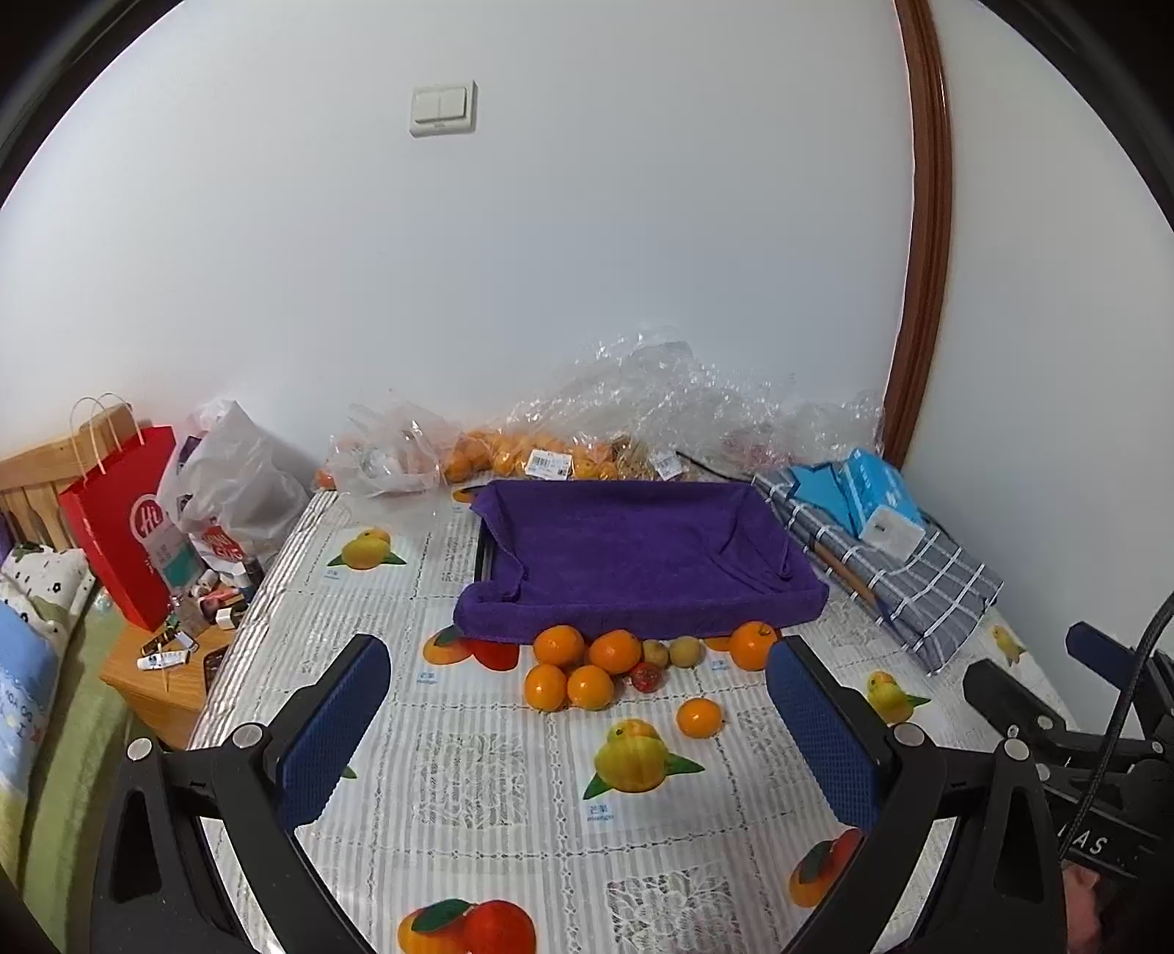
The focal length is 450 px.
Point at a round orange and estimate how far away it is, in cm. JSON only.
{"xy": [617, 650], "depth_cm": 33.3}
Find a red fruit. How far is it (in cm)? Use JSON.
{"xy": [646, 677], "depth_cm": 33.0}
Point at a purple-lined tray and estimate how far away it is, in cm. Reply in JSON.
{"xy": [650, 558], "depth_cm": 47.0}
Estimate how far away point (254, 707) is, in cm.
27.5
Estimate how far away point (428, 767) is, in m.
0.27
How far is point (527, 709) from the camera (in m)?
0.32
